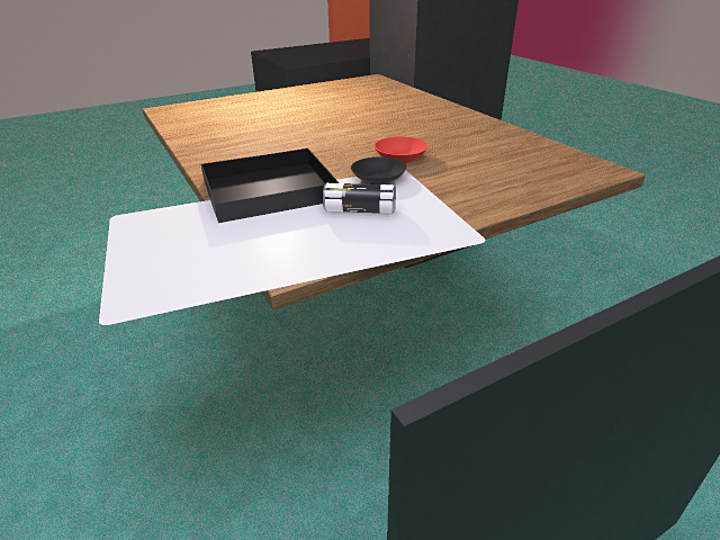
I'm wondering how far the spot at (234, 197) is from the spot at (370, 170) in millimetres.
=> 302 mm
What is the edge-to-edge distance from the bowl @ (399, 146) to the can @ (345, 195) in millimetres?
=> 184 mm
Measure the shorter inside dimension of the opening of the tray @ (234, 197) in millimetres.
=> 202 mm
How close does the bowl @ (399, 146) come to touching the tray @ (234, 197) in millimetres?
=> 145 mm
